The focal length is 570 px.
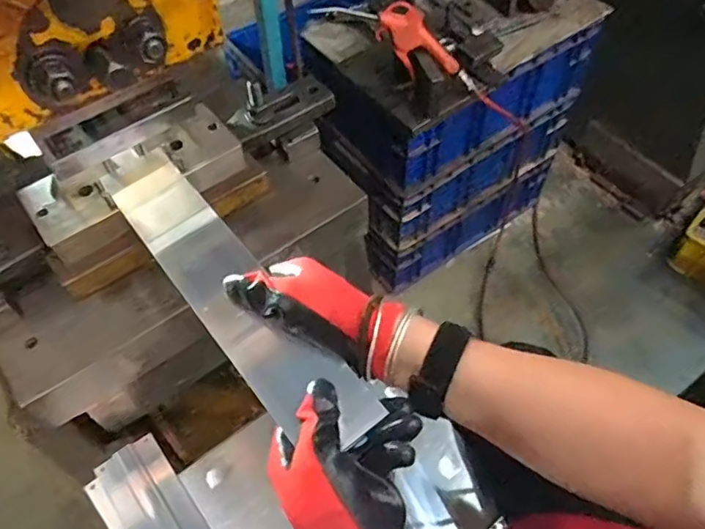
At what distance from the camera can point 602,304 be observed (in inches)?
50.49

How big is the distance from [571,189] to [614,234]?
15.7 cm

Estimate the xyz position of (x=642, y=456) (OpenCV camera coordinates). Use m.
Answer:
(0.167, 0.110, 0.329)

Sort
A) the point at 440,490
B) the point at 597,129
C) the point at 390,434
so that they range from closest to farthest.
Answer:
the point at 390,434, the point at 440,490, the point at 597,129

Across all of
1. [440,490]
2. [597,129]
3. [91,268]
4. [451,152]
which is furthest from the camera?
[597,129]

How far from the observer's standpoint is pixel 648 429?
0.329m

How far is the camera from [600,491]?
0.348 meters

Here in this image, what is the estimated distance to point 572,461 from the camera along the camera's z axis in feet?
1.155

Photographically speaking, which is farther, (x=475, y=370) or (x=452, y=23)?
(x=452, y=23)

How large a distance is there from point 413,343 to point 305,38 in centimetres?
77.8

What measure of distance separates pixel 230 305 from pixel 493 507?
0.329 meters

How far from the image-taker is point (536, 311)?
1.269 m

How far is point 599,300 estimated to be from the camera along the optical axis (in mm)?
1291

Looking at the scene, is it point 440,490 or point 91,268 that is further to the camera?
point 440,490

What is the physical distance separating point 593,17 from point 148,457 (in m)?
0.985

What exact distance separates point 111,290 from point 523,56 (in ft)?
2.678

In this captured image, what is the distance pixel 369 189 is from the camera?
3.754 feet

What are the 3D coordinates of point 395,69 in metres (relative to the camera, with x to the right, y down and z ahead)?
(0.064, -0.292, 0.856)

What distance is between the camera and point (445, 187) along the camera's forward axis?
112.7 cm

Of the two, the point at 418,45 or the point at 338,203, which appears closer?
the point at 338,203

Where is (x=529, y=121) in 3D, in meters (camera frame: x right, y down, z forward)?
(0.358, -0.290, 1.158)

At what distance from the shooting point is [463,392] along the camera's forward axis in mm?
376

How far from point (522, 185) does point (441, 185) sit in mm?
324
